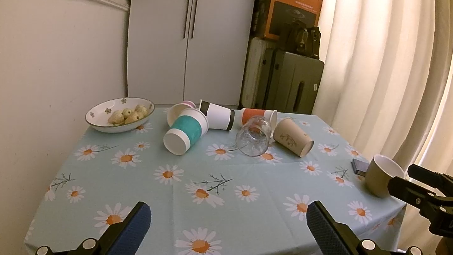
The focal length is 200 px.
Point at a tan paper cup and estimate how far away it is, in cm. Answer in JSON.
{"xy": [287, 133], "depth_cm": 44.9}
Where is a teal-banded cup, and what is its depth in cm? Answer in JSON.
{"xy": [189, 127], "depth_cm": 39.2}
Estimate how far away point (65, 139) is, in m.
0.636
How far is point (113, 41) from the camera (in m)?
1.038
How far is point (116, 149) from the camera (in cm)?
38.0
